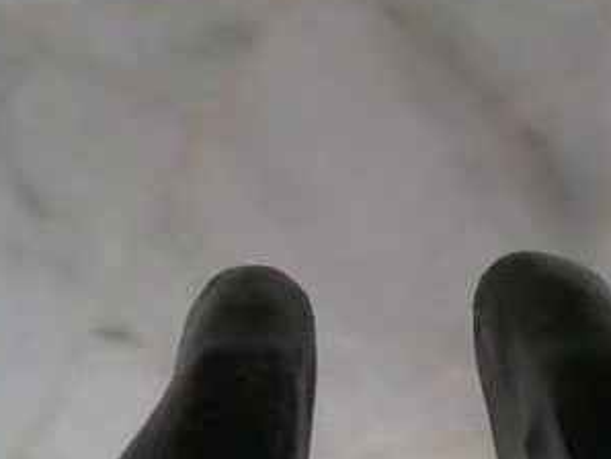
Question: what is distance of the pale tiled floor at <355, 39> to the camera
Reply in plain English.
Answer: It's roughly 64.0 cm from the lens.

Question: So how far away from us is the spot at pixel <261, 214> in this picture? Reply in plain English.
Answer: That's 64.7 cm.

Question: The spot at pixel <519, 37> is less than 100 cm from camera, true? Yes or no?
Answer: yes

Question: Along the viewing direction, how far away is the spot at pixel <406, 279>? Reply in plain English.
Answer: 62.8 cm, roughly.

Question: In this picture, how far from the camera is the spot at pixel <257, 185>? Reply in plain English.
Answer: Somewhere near 64.8 cm.

Question: i need the depth for the spot at pixel <195, 42>
Reply in plain English.
Answer: Depth: 66.0 cm.

